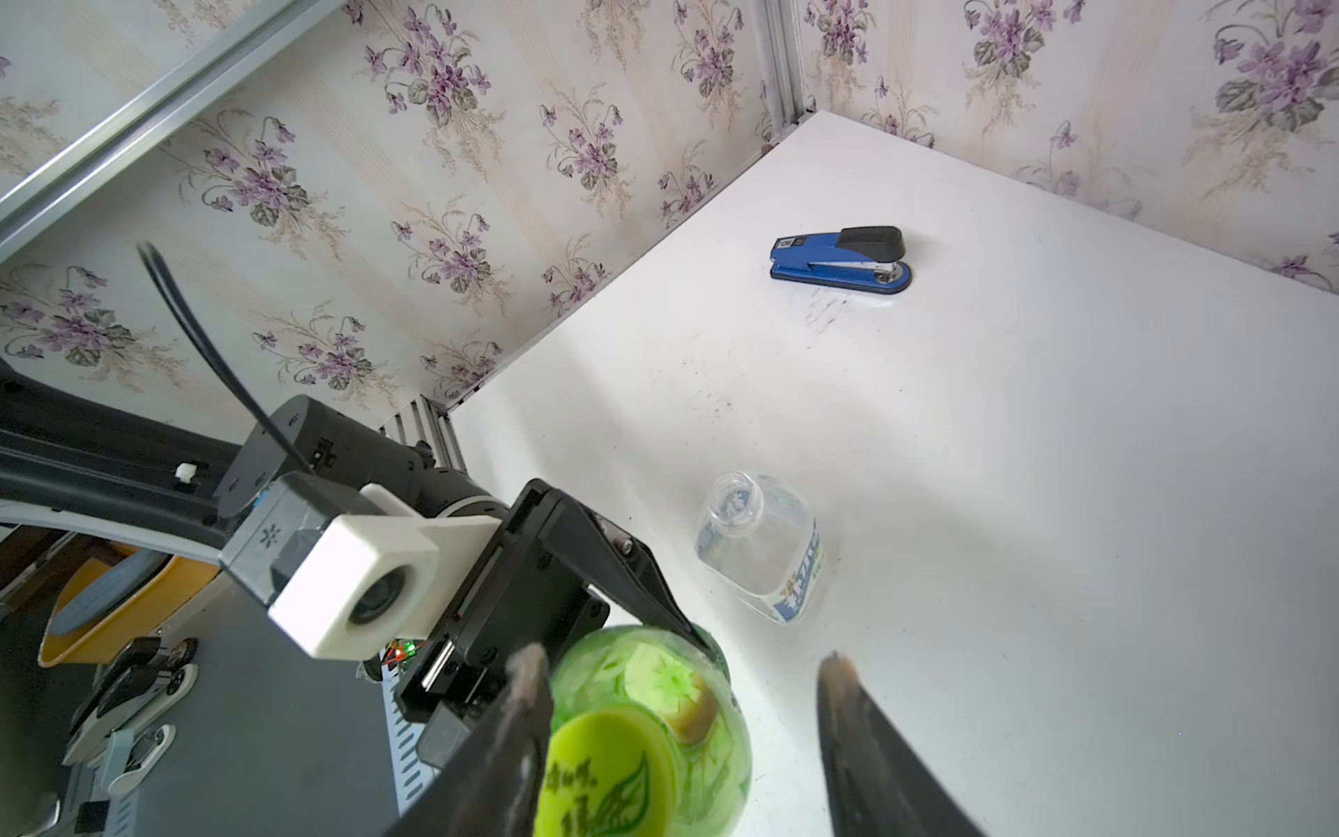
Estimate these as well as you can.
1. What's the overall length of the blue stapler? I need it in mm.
Roughly 139 mm
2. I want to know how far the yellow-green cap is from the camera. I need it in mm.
Roughly 92 mm
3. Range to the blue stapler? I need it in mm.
Roughly 501 mm
